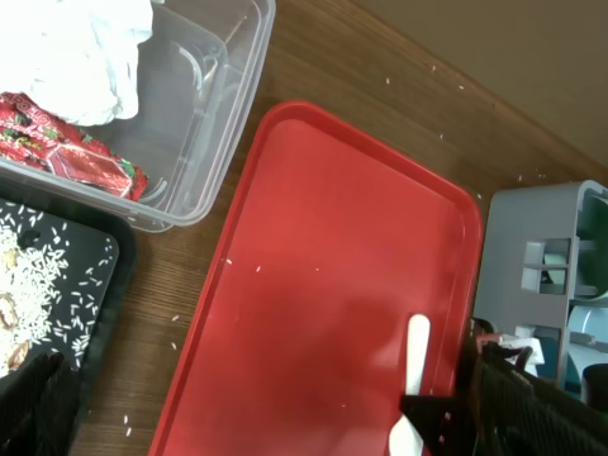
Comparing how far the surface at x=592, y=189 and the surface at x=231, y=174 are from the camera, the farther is the surface at x=592, y=189.
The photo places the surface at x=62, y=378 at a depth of nine centimetres.
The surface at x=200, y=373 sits thirty-four centimetres from the camera.
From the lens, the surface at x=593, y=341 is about forty-five centimetres away.
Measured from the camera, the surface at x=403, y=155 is forty-seven centimetres away.
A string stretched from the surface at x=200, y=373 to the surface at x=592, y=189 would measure forty-four centimetres.
